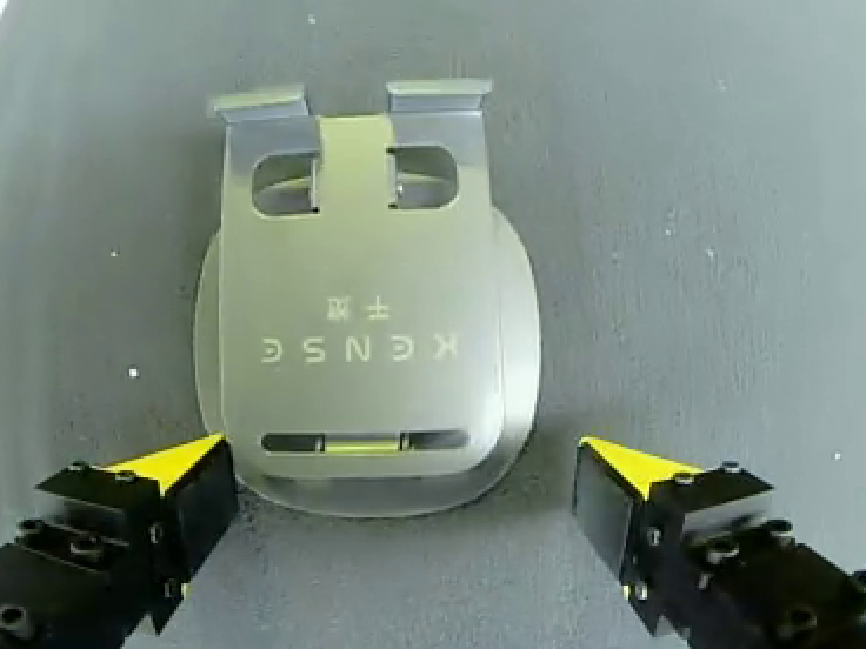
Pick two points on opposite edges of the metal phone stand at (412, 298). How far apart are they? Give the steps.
True size ≈ 8.3 cm
Edge pixels: (198, 312), (536, 290)
Size in pixels = √((536 − 198)² + (312 − 290)²) = 339 px
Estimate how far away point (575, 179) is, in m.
0.12
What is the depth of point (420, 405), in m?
0.10
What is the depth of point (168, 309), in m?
0.12
